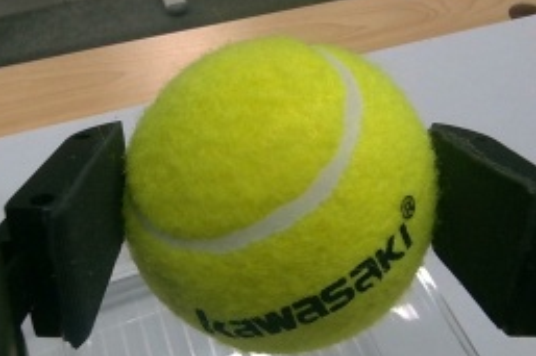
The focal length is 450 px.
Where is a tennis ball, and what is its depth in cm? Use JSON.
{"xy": [280, 196], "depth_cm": 6.4}
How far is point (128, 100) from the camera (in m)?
0.368
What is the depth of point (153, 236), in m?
0.074
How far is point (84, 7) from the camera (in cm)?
152.6
